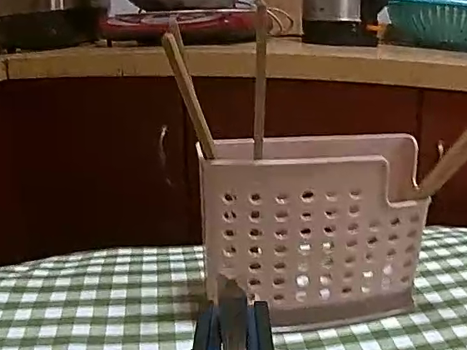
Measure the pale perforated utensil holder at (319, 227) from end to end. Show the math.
Real span ≈ 15.5 cm
Opposite edges: (312, 137), (319, 325)
Span in the image = √((319 - 312)² + (325 - 137)²) = 188 px
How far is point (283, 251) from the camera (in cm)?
38.6
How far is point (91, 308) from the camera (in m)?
0.437
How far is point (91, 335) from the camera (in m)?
0.401
